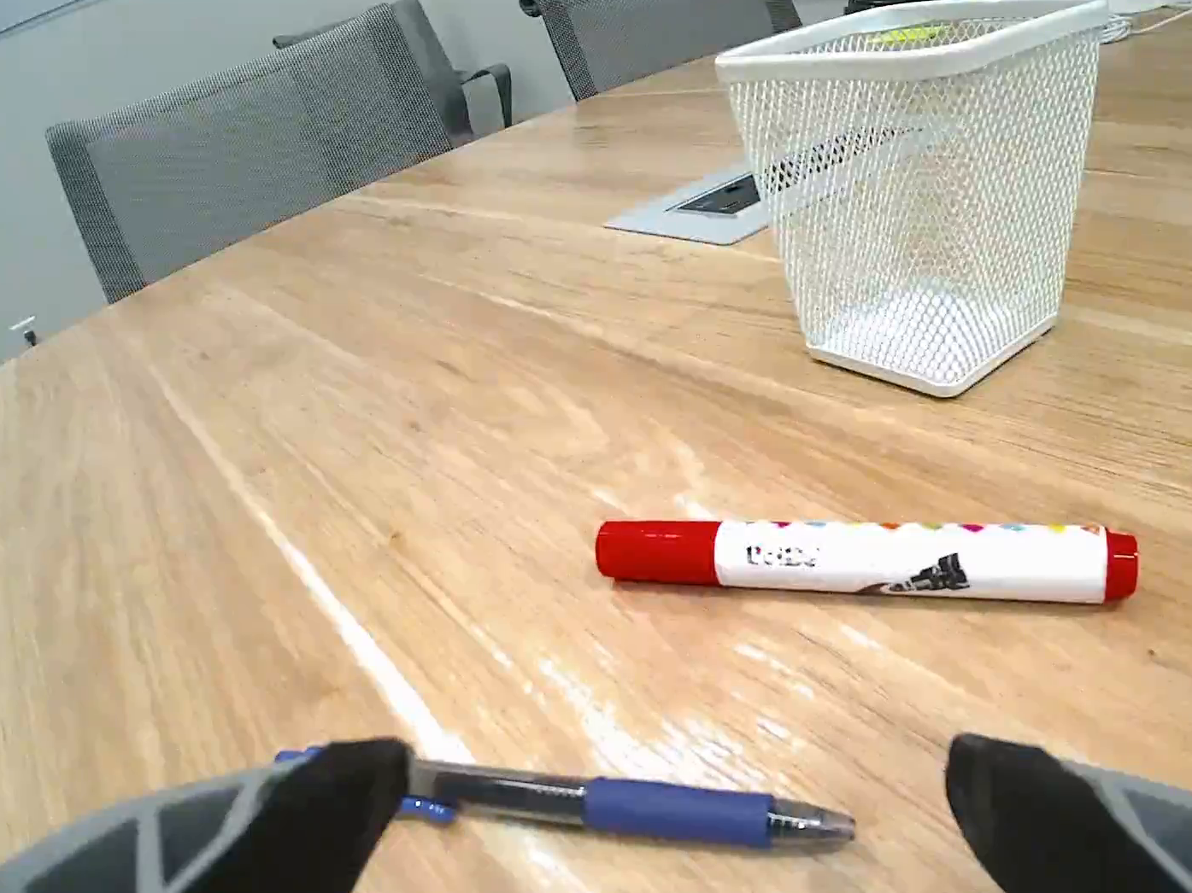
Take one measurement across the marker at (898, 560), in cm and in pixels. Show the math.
Actual span ≈ 13.5 cm
Edge pixels: (595, 556), (1136, 564)
Apparent span = √((1136 − 595)² + (564 − 556)²) = 541 px
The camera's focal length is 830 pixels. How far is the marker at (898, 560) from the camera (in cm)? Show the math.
Distance = focal length × actual span ÷ apparent span = 830 × 13.5 ÷ 541 = 20.7 cm
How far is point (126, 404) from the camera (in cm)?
47.1
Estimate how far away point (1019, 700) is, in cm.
17.6
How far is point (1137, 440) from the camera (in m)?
0.238
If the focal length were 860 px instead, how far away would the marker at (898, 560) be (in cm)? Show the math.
Distance = focal length × actual span ÷ apparent span = 860 × 13.5 ÷ 541 = 21.5 cm
